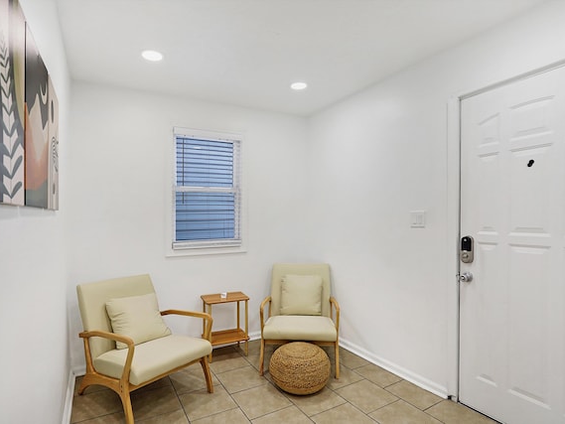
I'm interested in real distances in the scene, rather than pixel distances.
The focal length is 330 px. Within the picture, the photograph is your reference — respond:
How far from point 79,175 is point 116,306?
1209 mm

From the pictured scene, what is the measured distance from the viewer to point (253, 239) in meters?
3.77

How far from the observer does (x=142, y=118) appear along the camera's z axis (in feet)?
10.4

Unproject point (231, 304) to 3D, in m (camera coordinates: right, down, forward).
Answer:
(-0.55, 1.00, 3.61)

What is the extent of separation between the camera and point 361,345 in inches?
129

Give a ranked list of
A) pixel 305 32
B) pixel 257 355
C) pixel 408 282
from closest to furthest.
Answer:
pixel 305 32 < pixel 408 282 < pixel 257 355

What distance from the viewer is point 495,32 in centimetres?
219

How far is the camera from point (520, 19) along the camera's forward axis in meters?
2.06

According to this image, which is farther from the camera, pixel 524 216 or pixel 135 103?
pixel 135 103

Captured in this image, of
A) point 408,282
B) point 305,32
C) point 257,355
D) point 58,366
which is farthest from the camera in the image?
point 257,355

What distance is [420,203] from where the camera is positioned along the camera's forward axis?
8.86ft

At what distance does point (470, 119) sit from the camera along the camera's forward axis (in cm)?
237

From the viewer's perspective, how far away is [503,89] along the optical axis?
2.18 meters

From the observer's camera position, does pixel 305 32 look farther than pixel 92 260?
No

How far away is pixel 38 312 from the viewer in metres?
1.29

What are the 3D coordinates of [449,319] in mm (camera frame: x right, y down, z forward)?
(1210, 780, 2462)

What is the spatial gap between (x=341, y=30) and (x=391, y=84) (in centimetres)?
93

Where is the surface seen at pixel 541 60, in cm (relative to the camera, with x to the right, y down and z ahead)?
(150, -88, 198)

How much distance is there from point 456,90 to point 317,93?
4.37ft

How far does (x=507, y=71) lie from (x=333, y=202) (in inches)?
75.1

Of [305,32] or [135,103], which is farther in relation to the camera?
[135,103]

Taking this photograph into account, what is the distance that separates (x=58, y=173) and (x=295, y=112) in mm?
2699

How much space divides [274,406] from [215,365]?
2.83ft
